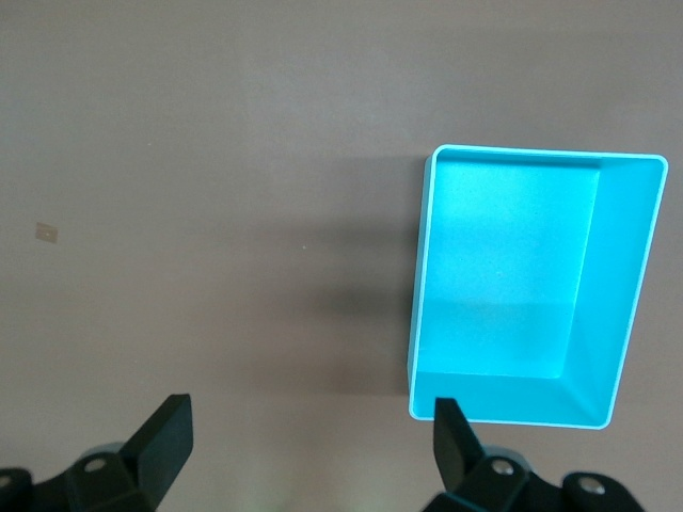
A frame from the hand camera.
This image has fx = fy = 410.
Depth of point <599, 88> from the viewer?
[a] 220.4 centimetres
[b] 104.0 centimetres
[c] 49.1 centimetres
c

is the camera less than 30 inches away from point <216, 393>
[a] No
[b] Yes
b

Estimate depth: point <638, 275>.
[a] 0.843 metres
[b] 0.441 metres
b

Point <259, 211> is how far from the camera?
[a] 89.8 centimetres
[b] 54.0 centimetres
b

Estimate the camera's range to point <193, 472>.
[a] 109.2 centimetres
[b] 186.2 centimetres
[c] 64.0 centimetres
c

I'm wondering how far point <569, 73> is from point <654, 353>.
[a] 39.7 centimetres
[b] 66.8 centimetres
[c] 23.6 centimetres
a

